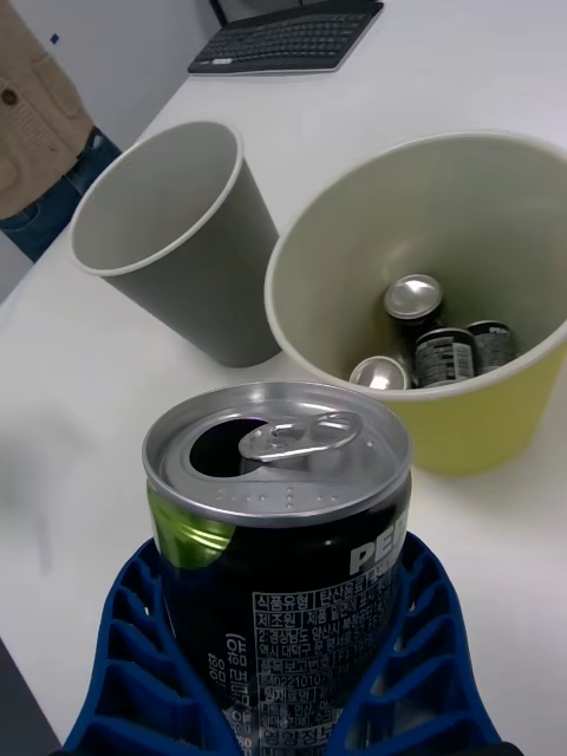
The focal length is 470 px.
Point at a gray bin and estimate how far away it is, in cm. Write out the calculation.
Position in the image: (195, 295)
Opposite edges: (152, 314), (251, 173)
Apparent size = √((251 - 152)² + (314 - 173)²) = 172 px
Real size ≈ 17.5 cm
Depth = focal length × real size / apparent size = 470 × 17.5 / 172 = 47.8 cm
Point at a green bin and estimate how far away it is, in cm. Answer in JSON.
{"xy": [508, 414], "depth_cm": 29.0}
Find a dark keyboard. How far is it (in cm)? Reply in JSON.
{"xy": [289, 37], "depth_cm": 92.6}
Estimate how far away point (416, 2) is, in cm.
82.4
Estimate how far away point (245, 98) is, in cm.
92.0
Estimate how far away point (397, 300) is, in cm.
41.5
